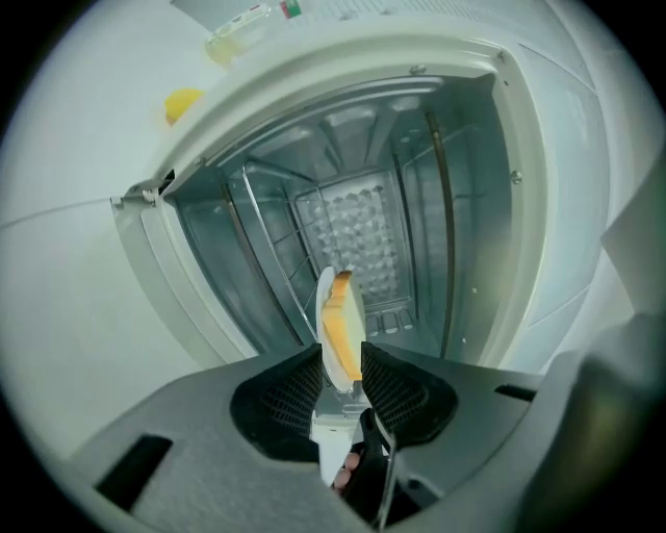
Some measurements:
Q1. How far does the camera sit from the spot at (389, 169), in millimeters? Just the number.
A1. 240

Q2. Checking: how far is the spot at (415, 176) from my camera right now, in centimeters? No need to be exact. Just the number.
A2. 19

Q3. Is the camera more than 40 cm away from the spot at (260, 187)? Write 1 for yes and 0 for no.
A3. 0

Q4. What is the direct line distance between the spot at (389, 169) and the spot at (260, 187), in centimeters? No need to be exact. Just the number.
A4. 21

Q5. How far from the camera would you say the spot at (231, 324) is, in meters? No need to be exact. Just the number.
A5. 0.12

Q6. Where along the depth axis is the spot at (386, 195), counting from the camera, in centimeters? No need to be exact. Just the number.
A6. 26

